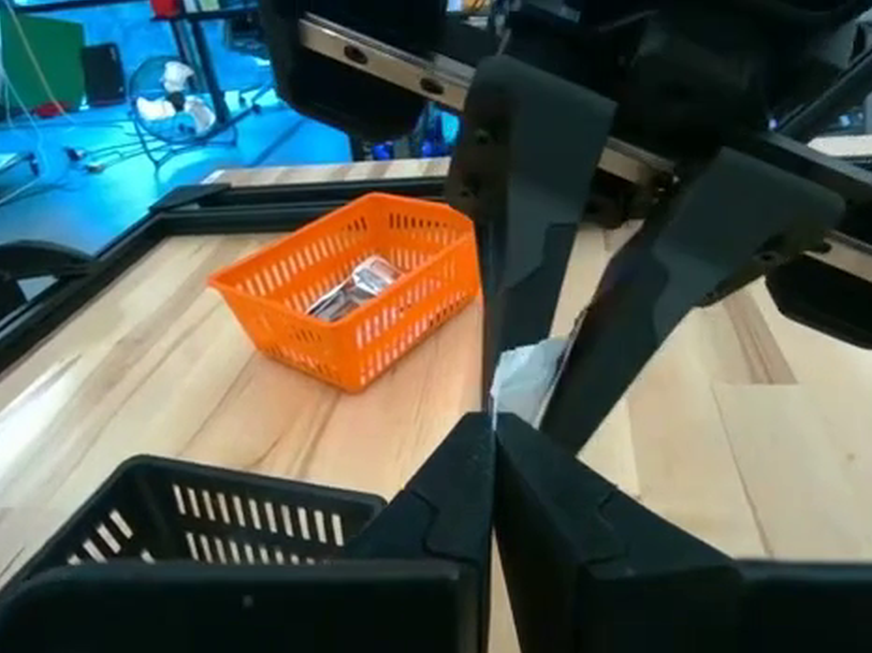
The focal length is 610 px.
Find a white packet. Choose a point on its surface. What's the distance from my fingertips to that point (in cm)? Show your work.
Where the fingertips would meet: at (494, 445), depth ≈ 11.0 cm
White packet: at (513, 393), depth ≈ 12.8 cm
Forward = object depth - fingertip depth = 12.8 - 11.0 = 1.8 cm
Right of the fingertips ≈ 0.6 cm
Down from the fingertips ≈ -0.8 cm
Total distance = √(forward² + right² + down²) = √(1.8² + 0.6² + (-0.8)²) = 2.1 cm
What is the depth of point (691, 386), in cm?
32.8
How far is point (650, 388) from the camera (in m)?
0.33
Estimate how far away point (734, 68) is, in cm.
12.2
